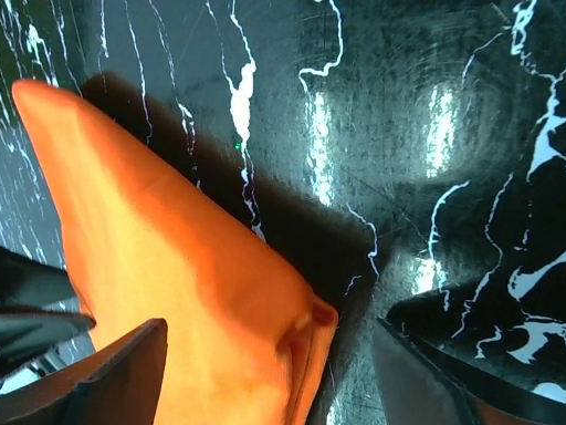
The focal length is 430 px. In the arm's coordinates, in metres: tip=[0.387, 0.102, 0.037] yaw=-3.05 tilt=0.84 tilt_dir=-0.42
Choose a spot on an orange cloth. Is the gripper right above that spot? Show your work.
Orange cloth: pixel (154, 251)
Going straight down, the gripper lands at: (270, 324)
Offset right in the picture: about -0.063 m
Offset up in the picture: about 0.009 m
Picture right, in the arm's axes = (cos(yaw), sin(yaw)) = (cos(-3.05), sin(-3.05)) = (-0.996, -0.091)
Picture up, in the arm's axes = (-sin(yaw), cos(yaw)) = (0.091, -0.996)
Move = offset right * picture right + offset up * picture up = -0.063 * (-0.996, -0.091) + 0.009 * (0.091, -0.996) = (0.064, -0.003) m
Target = tip + move = (0.387, 0.102) + (0.064, -0.003) = (0.451, 0.099) m
Distance to move = sqrt(0.064^2 + (-0.003)^2) = 0.064 m
Lined up (within 0.02 m)? 0.064 >= 0.02, so no
